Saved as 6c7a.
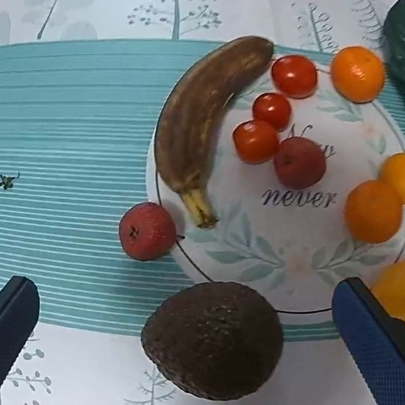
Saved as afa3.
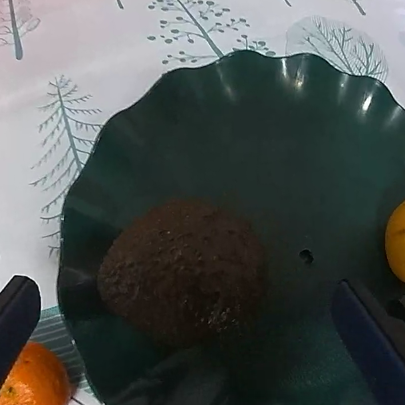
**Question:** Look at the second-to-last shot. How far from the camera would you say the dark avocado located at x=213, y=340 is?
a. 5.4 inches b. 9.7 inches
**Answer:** a.

